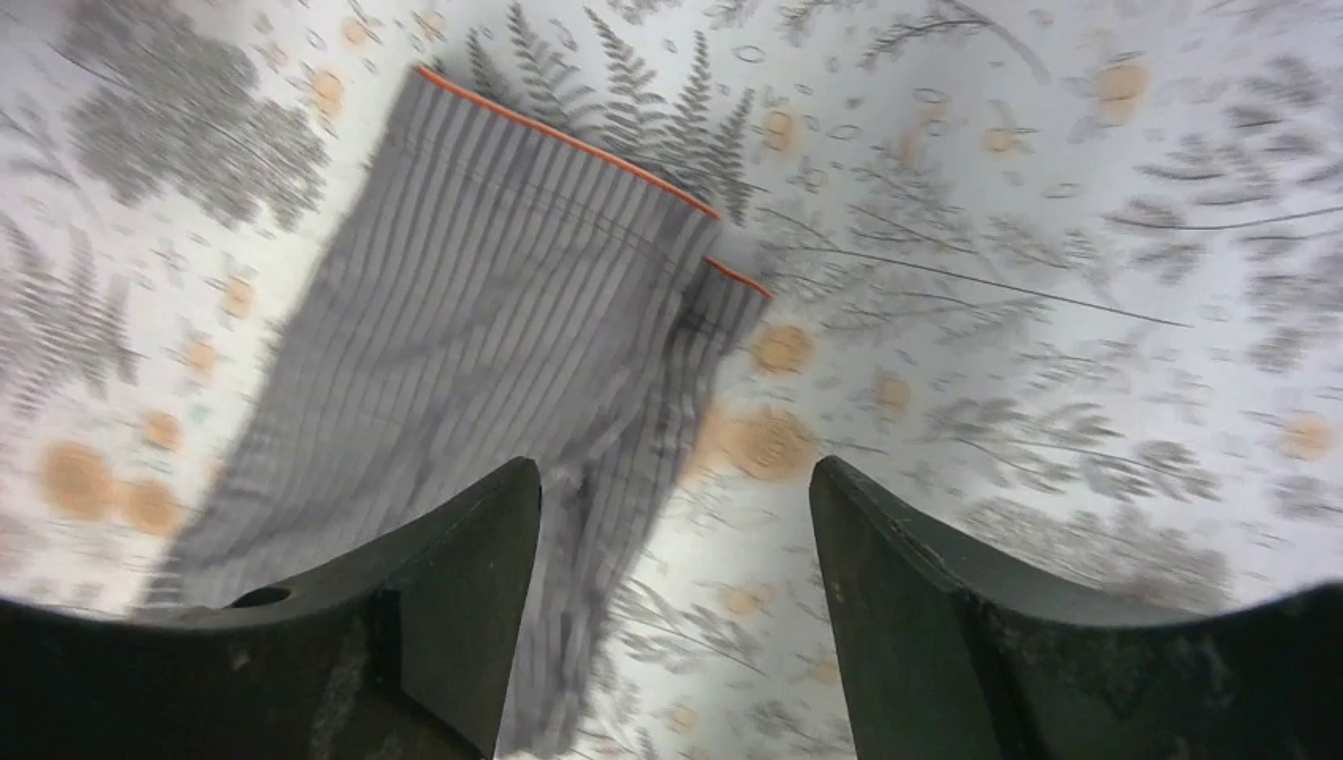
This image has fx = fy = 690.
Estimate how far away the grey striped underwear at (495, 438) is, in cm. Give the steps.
True size ≈ 17.8 cm
Opposite edges: (282, 341), (653, 511)
Size in pixels = sqrt((653 - 282)^2 + (511 - 341)^2) = 408 px
Distance from the camera = focal length * true size / size in pixels = 690 * 17.8 / 408 = 30.1 cm
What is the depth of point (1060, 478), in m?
0.26
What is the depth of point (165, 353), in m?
0.31
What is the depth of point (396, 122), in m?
0.27
